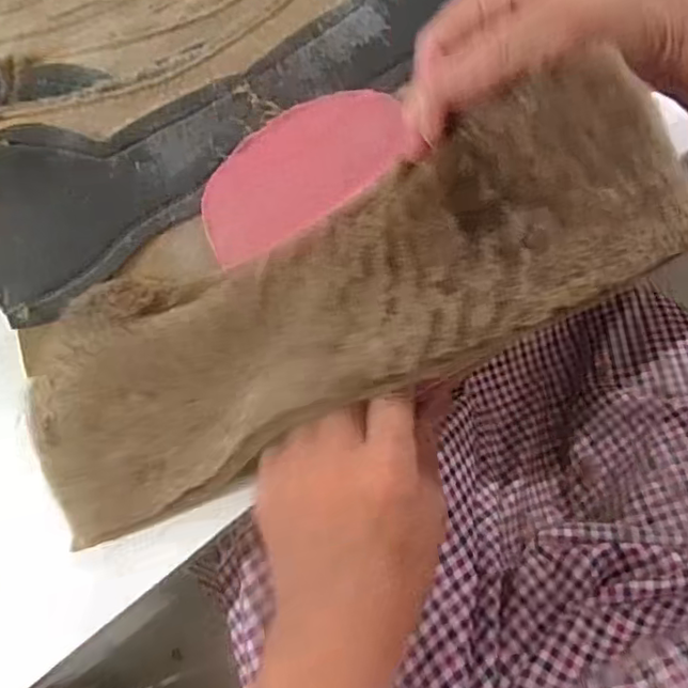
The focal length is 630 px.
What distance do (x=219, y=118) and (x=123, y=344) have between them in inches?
5.06

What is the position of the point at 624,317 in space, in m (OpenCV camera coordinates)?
(0.257, -0.024, 0.553)

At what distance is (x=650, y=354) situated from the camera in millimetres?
528

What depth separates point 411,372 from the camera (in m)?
0.27

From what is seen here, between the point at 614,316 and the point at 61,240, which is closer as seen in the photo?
the point at 61,240

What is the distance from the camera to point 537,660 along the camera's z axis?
14.70 inches

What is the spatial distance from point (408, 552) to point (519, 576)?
188 millimetres

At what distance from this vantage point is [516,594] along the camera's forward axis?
411 millimetres

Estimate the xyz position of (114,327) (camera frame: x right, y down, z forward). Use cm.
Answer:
(-11.5, -1.0, 33.9)

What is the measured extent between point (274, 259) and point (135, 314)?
0.252 ft

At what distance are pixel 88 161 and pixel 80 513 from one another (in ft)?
0.58

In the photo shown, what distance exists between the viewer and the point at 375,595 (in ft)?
0.88

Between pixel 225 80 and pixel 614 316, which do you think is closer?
pixel 225 80

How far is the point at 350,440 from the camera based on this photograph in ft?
0.92

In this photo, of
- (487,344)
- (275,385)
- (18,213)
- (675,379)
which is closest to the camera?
(487,344)

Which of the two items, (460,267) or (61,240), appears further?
(61,240)

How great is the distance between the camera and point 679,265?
1.04 metres

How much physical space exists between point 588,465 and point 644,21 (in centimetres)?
38.5

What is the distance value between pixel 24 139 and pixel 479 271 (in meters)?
0.23

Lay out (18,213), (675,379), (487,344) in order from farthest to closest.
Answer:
(675,379)
(18,213)
(487,344)

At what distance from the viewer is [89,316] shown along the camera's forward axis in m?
0.34

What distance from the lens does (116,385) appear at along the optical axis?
33.8cm

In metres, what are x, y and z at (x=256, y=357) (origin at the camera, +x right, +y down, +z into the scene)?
(-0.043, 0.006, 0.329)
